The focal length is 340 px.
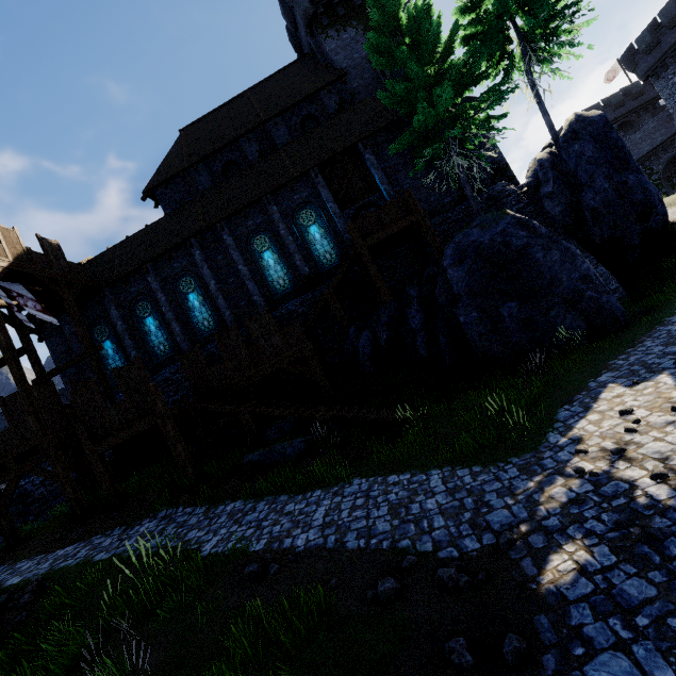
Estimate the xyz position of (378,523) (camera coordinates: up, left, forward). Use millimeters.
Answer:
(-3729, -811, 6860)

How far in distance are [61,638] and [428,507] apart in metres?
7.98

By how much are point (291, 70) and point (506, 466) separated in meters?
29.5

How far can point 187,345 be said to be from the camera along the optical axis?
1923cm

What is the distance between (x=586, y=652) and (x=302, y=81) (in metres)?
29.1

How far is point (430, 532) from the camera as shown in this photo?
609cm

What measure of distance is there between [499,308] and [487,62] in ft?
40.9

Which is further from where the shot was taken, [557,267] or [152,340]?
[152,340]

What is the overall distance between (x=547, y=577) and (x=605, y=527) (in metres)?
1.11

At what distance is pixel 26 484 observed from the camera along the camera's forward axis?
62.4 feet

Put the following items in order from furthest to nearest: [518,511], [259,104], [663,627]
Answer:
1. [259,104]
2. [518,511]
3. [663,627]

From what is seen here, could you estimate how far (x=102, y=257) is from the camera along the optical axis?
21682mm

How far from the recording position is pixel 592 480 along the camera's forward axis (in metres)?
5.64

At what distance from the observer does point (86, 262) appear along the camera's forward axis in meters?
22.1

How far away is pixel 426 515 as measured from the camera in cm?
660

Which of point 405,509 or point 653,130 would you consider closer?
point 405,509

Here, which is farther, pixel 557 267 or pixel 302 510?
pixel 557 267

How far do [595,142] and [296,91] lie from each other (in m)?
18.0

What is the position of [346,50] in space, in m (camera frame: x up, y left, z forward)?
(18.80, -0.55, 22.25)

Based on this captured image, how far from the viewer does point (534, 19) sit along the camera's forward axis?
14877 millimetres

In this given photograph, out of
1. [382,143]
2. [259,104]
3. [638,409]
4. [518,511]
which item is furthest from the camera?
[259,104]

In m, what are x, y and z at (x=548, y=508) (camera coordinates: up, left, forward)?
(-2.77, -3.42, 5.53)

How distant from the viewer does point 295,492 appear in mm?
9820
